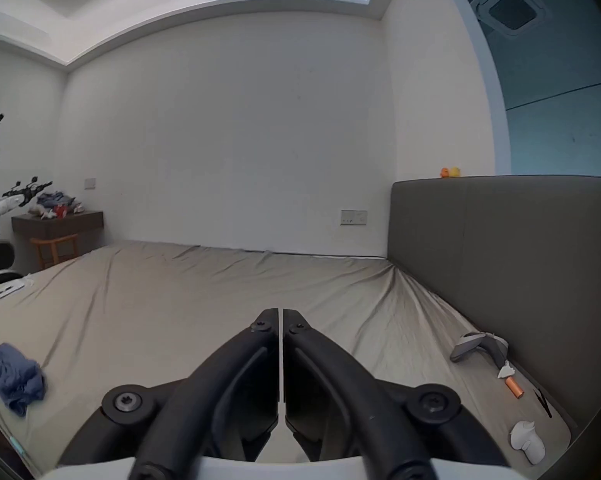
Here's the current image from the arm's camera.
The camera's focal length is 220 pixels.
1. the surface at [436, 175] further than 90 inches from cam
No.
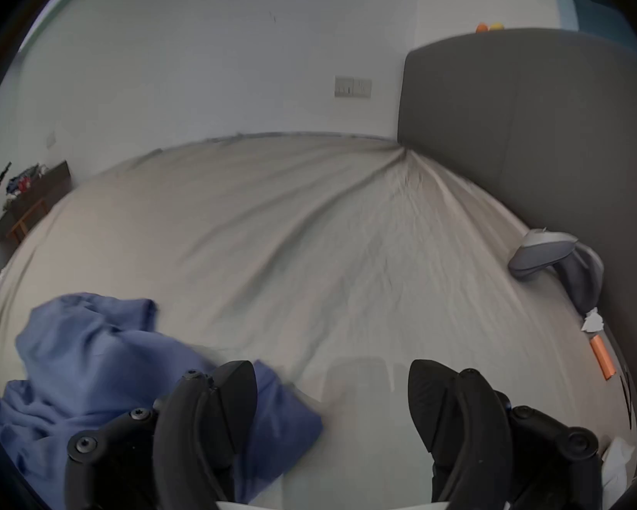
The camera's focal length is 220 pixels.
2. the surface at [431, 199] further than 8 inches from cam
Yes.
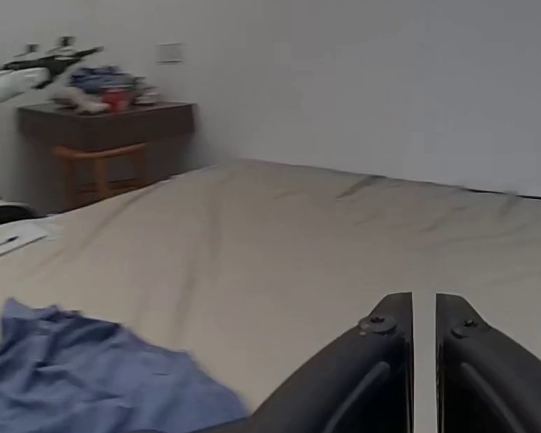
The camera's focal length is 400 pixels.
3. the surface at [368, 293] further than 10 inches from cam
Yes.
